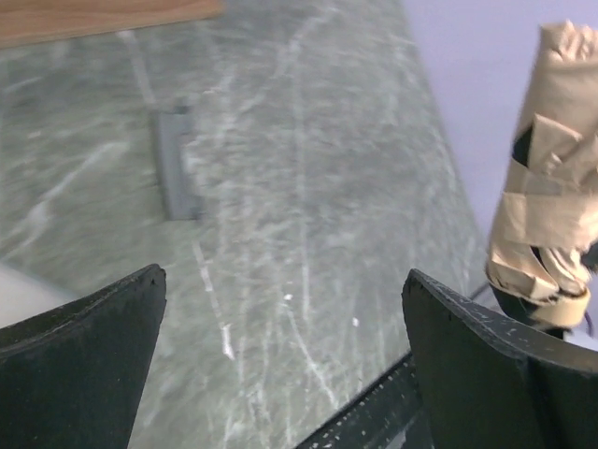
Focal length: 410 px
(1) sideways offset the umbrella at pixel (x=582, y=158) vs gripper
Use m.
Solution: right: 0.143 m
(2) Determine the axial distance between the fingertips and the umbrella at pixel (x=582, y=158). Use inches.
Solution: 2.7 in
